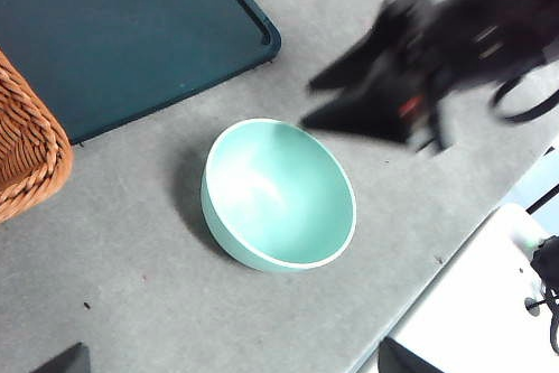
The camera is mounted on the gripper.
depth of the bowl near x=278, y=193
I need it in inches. 16.8in.
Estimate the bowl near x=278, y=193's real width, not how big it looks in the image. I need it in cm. 12.0cm.
